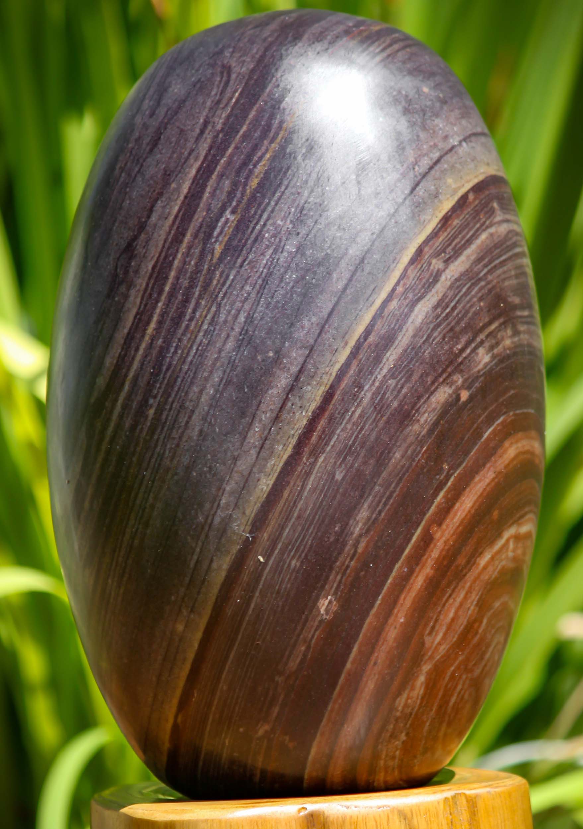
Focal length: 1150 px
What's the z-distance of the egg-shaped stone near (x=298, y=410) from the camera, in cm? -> 21.3
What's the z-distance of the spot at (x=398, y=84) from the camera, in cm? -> 23.0
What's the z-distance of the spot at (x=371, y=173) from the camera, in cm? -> 22.0
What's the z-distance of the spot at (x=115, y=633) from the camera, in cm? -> 22.6
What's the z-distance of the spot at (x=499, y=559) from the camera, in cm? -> 22.9
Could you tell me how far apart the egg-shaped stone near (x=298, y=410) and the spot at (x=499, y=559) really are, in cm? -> 5.2
